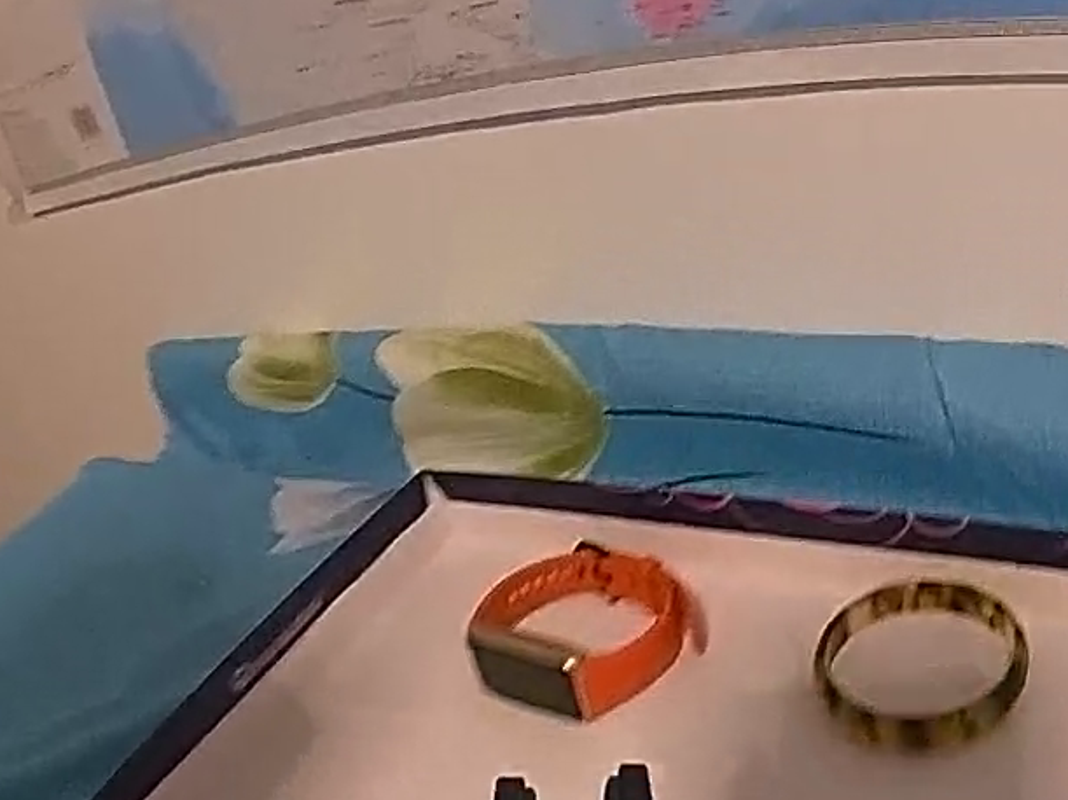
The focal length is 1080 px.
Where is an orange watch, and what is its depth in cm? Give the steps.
Position in the image: (520, 664)
Edge pixels: (481, 681), (680, 581)
Size in pixels = √((680 - 481)² + (681 - 581)²) = 223 px
Actual size ≈ 6.8 cm
Distance from the camera = focal length × actual size / size in pixels = 1080 × 6.8 / 223 = 32.9 cm
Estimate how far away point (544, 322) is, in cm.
45.8
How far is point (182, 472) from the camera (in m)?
0.542
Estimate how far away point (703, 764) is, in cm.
28.8
